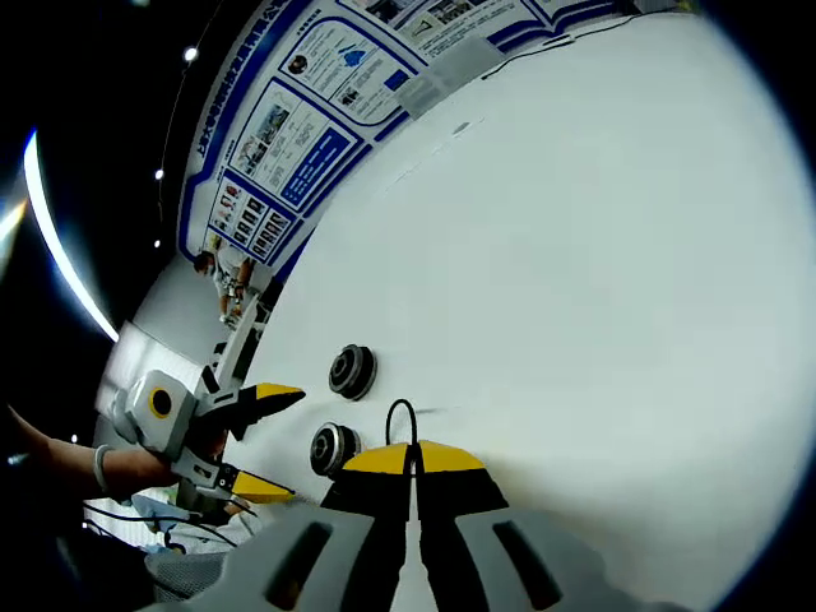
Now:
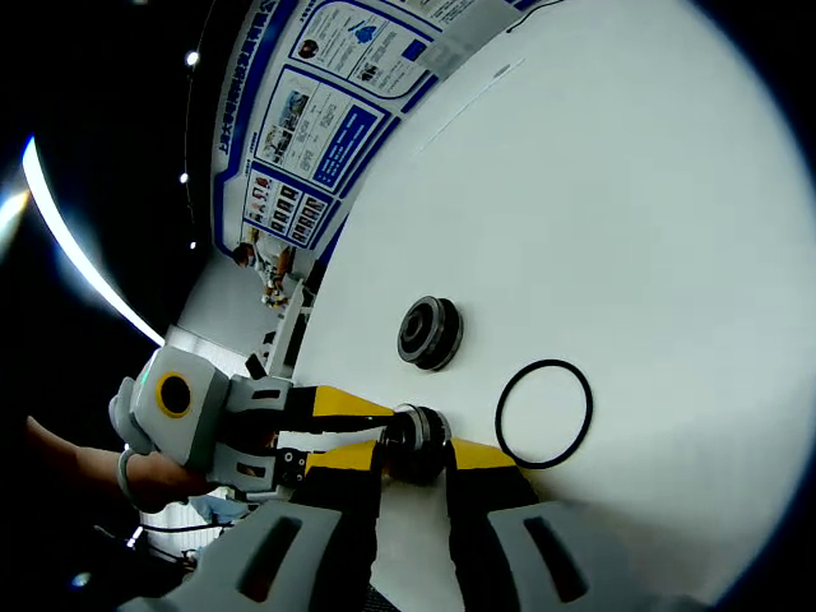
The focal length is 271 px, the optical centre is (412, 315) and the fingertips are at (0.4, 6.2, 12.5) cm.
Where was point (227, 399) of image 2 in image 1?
[195, 409]
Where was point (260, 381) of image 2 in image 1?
[217, 393]
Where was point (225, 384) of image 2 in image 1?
[194, 399]
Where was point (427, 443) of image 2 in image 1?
[340, 454]
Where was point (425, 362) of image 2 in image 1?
[347, 393]
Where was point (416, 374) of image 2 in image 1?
[340, 401]
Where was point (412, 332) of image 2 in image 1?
[339, 370]
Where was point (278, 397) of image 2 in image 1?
[232, 396]
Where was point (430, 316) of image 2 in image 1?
[352, 360]
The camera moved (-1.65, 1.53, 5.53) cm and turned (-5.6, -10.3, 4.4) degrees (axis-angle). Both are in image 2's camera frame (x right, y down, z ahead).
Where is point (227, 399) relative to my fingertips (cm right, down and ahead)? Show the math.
Same point in image 1: (195, 409)
Lens distortion: too large to triangulate
Depth by eye ≈ 15.0 cm
Right of the camera ≈ -12.9 cm
Down from the camera ≈ 5.9 cm
Offset = (right, down, depth) - fingertips = (-12.9, 5.9, 15.0) - (0.4, 6.2, 12.5) = (-13.3, -0.3, 2.5) cm
Between the fingers? no
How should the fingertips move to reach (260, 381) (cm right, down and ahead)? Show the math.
Same point in image 1: (217, 393)
Lens distortion: too large to triangulate
Depth by eye ≈ 15.9 cm
Right of the camera ≈ -10.3 cm
Down from the camera ≈ 4.5 cm
Offset = (right, down, depth) - fingertips = (-10.3, 4.5, 15.9) - (0.4, 6.2, 12.5) = (-10.7, -1.7, 3.4) cm
Between the fingers? no
